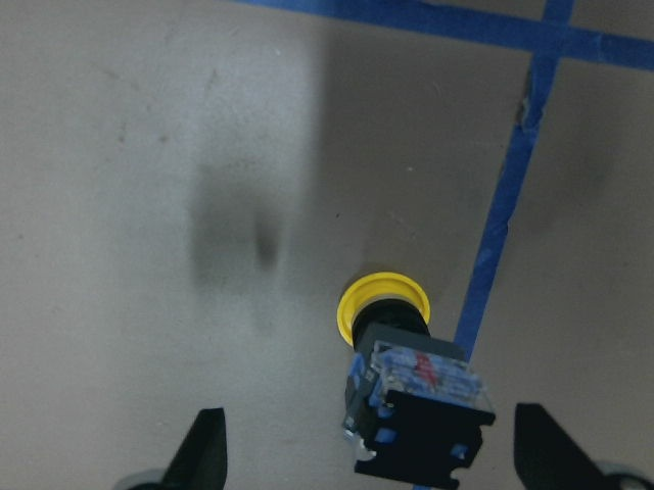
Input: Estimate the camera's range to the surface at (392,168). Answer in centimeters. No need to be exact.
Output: ~18 cm
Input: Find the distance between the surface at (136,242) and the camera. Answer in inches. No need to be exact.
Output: ~7 in
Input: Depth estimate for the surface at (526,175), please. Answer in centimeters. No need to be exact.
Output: ~19 cm
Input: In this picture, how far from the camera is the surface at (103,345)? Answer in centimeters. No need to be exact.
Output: ~20 cm
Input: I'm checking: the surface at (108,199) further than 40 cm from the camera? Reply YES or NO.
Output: NO
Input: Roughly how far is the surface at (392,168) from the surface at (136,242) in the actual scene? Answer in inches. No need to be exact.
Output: ~4 in
